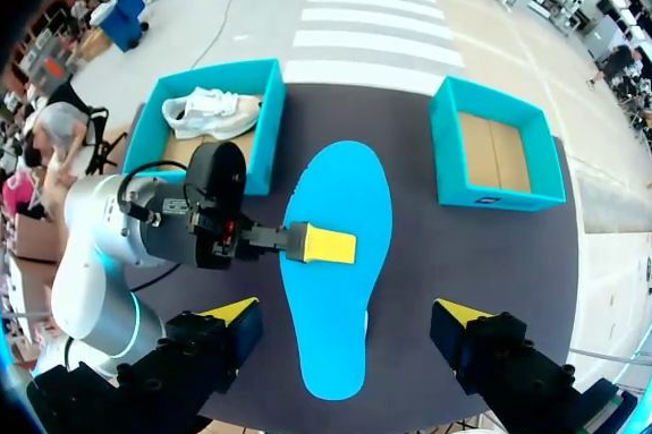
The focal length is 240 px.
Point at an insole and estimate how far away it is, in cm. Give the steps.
Position in the image: (343, 195)
Endpoints: (280, 259), (377, 277)
Size in the image = sqrt((377 - 280)**2 + (277 - 259)**2) = 99 px
Physical size ~ 7.6 cm
Distance = focal length * physical size / size in the image = 240 * 7.6 / 99 = 18.4 cm
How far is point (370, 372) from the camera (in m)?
0.478
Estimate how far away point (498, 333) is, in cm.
6.2
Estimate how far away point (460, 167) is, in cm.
44.5
